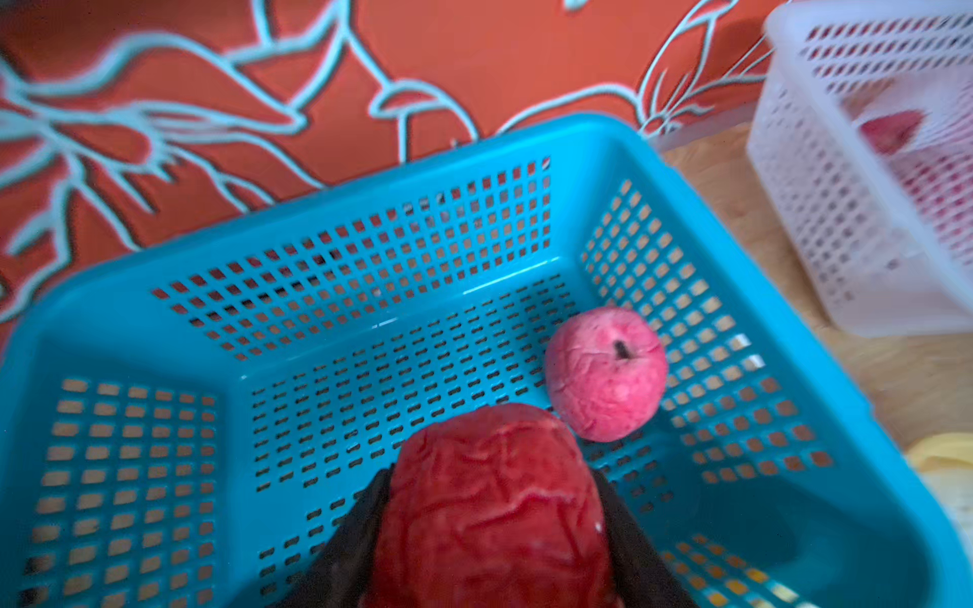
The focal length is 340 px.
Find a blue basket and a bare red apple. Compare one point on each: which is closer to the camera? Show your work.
Blue basket: at (221, 378), depth ≈ 24.4 cm
Bare red apple: at (606, 366), depth ≈ 18.1 cm
Compare the depths: 18.1 < 24.4
Closer to the camera: bare red apple
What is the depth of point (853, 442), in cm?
13.5
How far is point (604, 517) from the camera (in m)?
0.075
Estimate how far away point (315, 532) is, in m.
0.214
